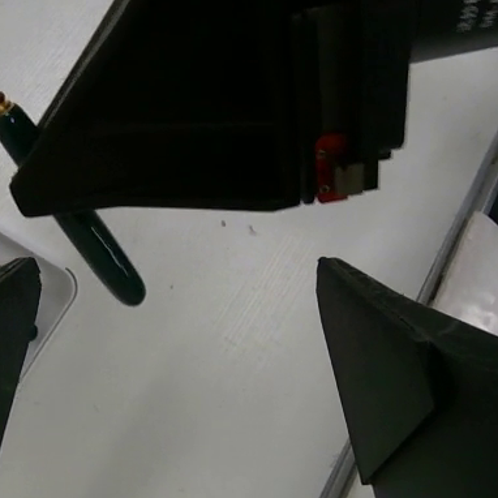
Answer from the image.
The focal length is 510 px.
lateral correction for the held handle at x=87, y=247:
left
